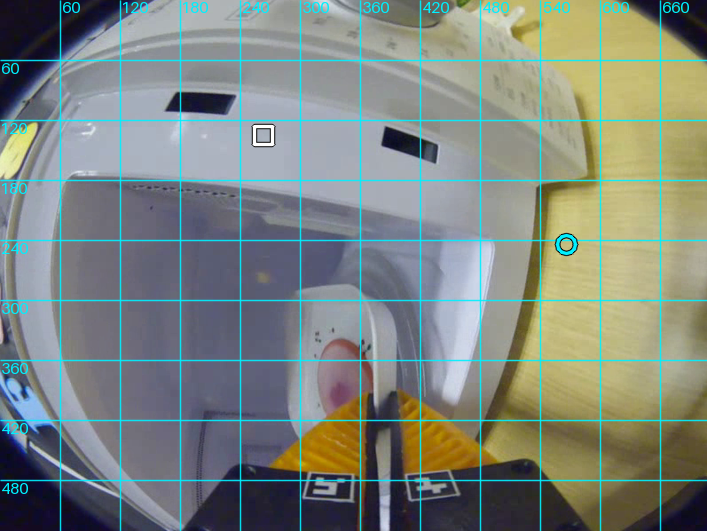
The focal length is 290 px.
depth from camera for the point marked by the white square About 8.3 centimeters.
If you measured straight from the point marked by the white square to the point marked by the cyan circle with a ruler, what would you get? About 15.5 centimeters.
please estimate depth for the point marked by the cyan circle About 12.2 centimeters.
